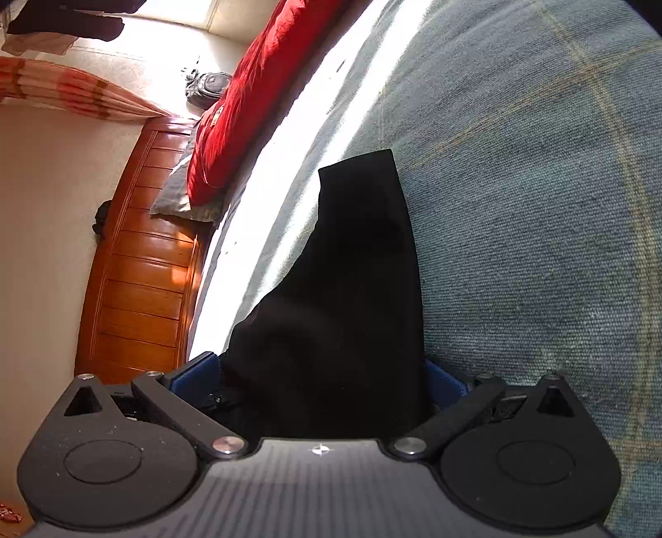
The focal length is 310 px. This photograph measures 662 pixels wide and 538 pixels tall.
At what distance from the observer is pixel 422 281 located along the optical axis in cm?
14.9

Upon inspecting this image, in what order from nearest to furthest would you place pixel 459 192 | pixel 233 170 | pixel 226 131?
pixel 459 192 < pixel 226 131 < pixel 233 170

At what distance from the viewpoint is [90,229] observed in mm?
1209

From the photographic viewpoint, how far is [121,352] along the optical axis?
114.7 cm

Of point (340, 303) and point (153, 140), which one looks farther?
point (153, 140)

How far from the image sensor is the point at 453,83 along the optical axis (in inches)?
5.80

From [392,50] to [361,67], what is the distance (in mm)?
61

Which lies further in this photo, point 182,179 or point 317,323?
point 182,179

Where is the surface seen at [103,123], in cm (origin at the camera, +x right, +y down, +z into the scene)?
(-129.5, -95.7, 129.5)

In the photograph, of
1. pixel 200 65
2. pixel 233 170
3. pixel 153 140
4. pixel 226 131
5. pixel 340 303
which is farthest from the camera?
pixel 200 65

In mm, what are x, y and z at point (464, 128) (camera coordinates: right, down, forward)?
(76, -84, 138)

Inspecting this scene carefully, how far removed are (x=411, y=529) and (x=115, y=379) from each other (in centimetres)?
147.8

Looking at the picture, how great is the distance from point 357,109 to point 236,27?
250.9cm

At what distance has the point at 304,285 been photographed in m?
0.208

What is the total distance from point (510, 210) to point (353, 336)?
9.8cm

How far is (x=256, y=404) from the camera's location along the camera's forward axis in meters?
0.220

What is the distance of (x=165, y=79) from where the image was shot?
1568 mm

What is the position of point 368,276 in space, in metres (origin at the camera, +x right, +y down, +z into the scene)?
(0.024, -0.004, 0.157)

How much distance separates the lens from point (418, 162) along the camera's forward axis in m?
0.168

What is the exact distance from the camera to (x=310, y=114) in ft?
1.343

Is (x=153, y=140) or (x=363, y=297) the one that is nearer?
(x=363, y=297)

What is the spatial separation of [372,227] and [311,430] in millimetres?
123

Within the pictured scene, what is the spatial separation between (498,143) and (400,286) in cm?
8.8
